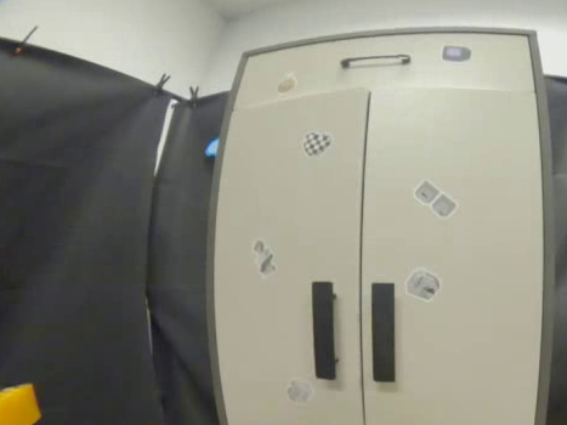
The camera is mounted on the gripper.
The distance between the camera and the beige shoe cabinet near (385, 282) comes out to 484 millimetres.
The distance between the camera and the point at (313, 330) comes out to 497 millimetres.
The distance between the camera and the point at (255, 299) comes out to 559 millimetres.
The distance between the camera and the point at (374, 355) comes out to 451 millimetres.
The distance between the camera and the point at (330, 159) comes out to 557 millimetres.
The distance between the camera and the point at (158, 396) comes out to 1131 millimetres.
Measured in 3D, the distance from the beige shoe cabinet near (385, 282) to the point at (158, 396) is 1030 millimetres.
